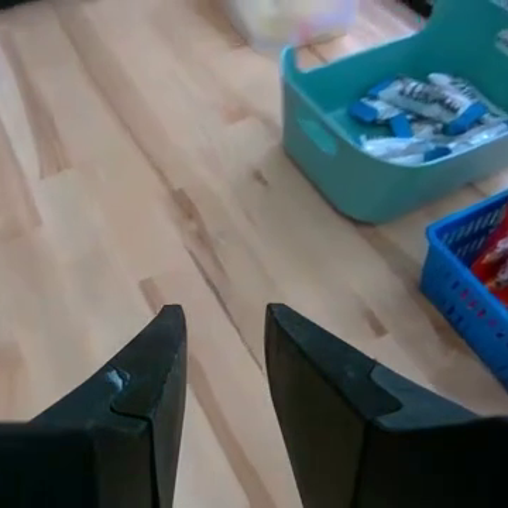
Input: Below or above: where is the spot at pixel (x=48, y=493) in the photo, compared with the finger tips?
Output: below
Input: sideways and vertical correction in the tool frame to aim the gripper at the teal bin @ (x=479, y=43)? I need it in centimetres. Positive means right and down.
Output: (22.9, -8.6)
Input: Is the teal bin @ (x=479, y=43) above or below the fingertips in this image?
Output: above
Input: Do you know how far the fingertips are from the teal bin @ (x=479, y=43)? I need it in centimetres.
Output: 40.7
